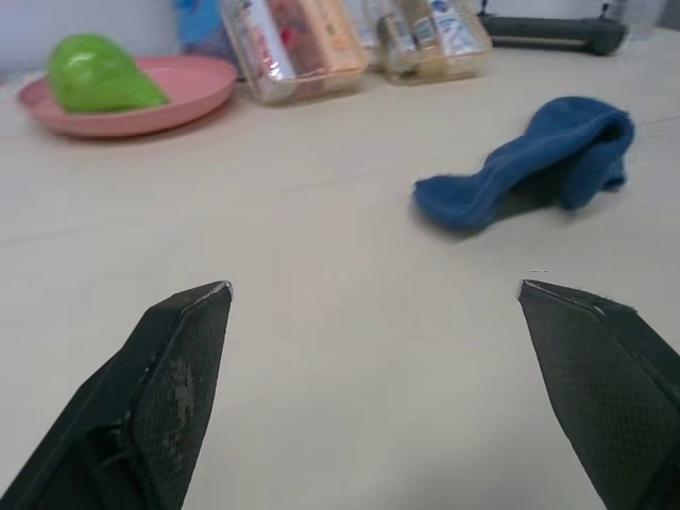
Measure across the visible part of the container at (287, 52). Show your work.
Real size ≈ 13.1 cm
Edges: (237, 52), (363, 52)
Size in the image = 363 − 237 = 126 px
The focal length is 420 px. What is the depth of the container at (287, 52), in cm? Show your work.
Depth = focal length × real size ÷ size in the image = 420 × 13.1 ÷ 126 = 43.7 cm
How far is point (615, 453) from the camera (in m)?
0.067
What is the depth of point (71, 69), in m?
0.316
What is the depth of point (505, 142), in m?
0.348
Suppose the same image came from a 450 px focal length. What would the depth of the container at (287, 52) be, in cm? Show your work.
Depth = focal length × real size ÷ size in the image = 450 × 13.1 ÷ 126 = 46.8 cm
